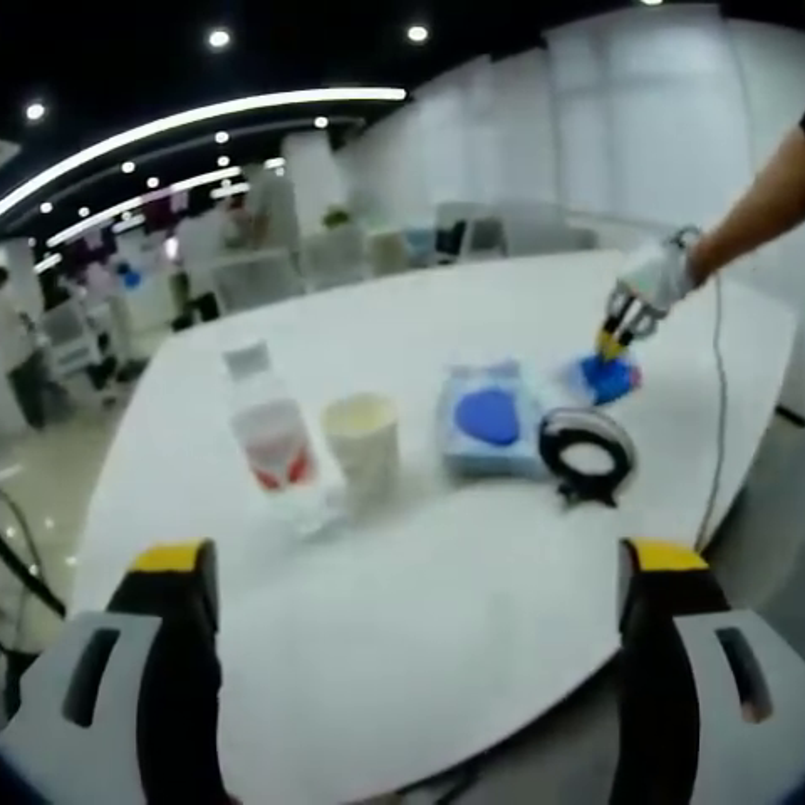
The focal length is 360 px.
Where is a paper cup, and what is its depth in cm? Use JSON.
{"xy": [361, 420], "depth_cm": 31.7}
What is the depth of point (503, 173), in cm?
289.5
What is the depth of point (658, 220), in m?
1.804
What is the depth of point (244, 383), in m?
0.229
